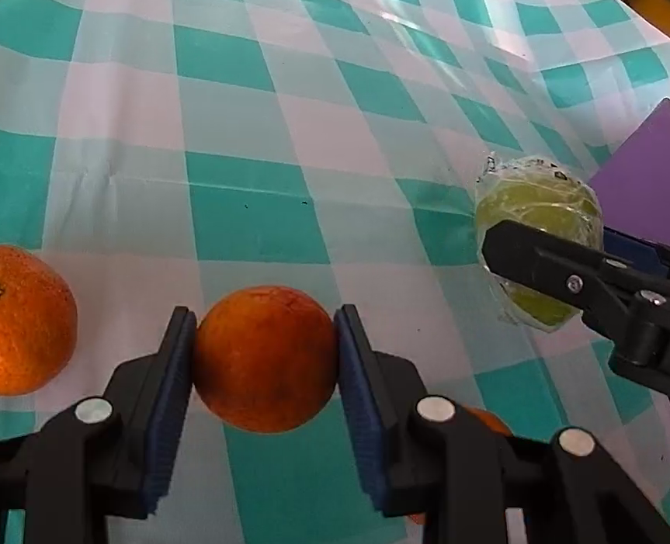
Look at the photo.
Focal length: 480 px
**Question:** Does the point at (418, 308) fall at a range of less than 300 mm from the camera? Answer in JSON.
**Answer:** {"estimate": true}

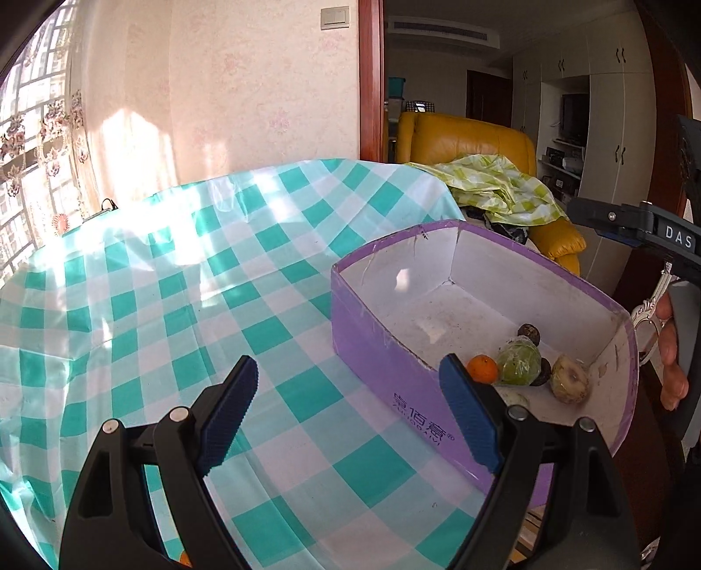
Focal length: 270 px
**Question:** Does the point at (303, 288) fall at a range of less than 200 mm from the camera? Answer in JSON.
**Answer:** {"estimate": false}

